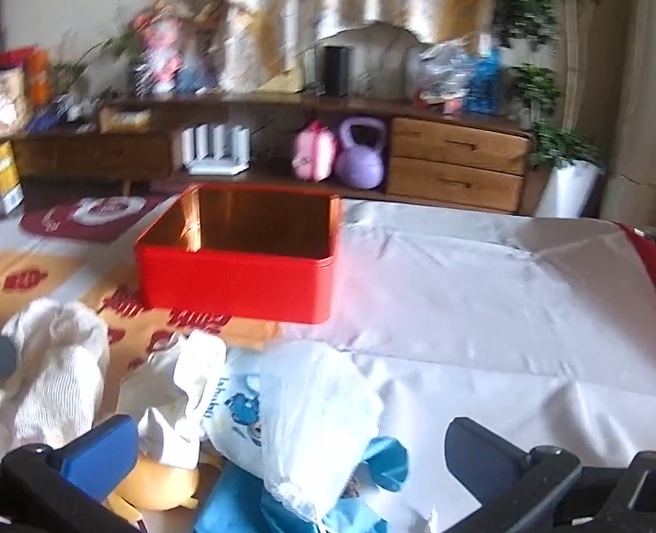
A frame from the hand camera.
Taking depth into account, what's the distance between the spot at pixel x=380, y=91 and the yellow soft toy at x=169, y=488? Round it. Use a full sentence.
distance from the spot at pixel x=380, y=91 to the yellow soft toy at x=169, y=488 is roughly 194 cm

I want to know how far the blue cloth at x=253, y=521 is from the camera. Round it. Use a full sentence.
From where the picture was taken, the blue cloth at x=253, y=521 is about 23 cm away.

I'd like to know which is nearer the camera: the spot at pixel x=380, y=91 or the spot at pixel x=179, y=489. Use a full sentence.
For the spot at pixel x=380, y=91 versus the spot at pixel x=179, y=489, closer to the camera is the spot at pixel x=179, y=489.

